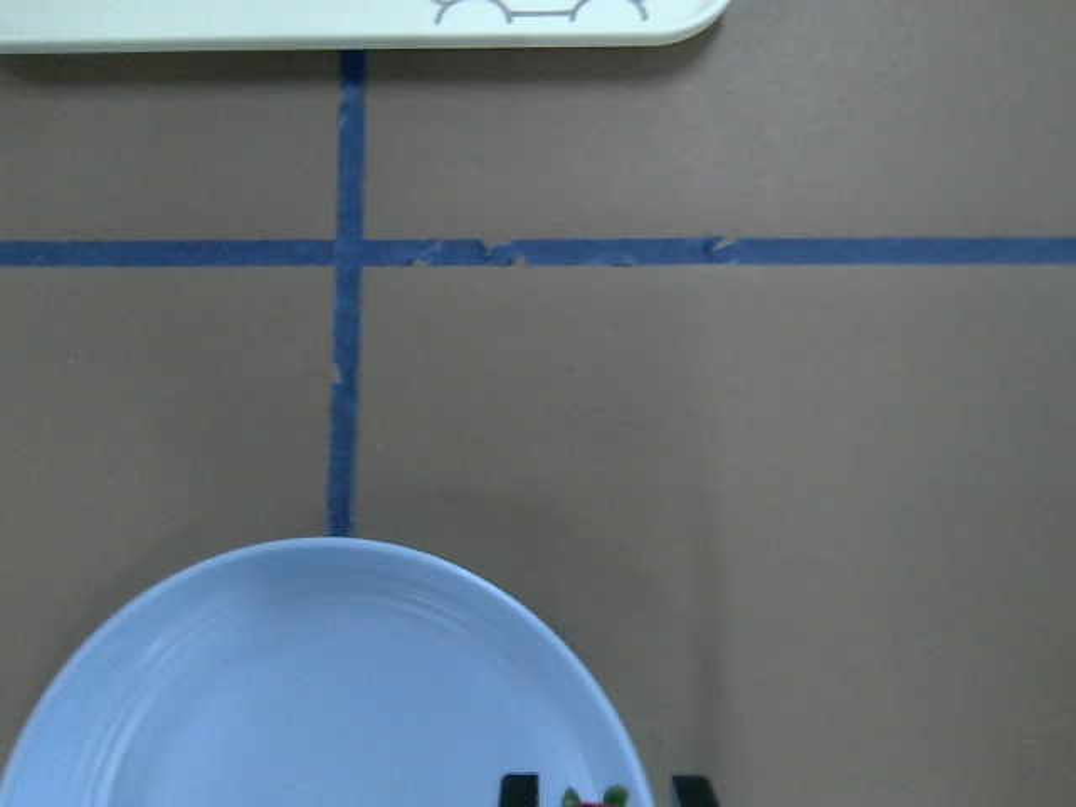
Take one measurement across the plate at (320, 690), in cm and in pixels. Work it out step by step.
Real size ≈ 16.2 cm
Edge pixels: (61, 672), (587, 672)
Apparent size = 587 − 61 = 526 px
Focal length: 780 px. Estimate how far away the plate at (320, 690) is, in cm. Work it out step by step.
Depth = focal length × real size ÷ apparent size = 780 × 16.2 ÷ 526 = 24.0 cm
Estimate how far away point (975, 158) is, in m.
0.28
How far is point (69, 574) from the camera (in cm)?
26.7
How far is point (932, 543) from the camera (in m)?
0.26
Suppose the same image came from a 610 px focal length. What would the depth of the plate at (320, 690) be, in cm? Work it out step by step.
Depth = focal length × real size ÷ apparent size = 610 × 16.2 ÷ 526 = 18.8 cm
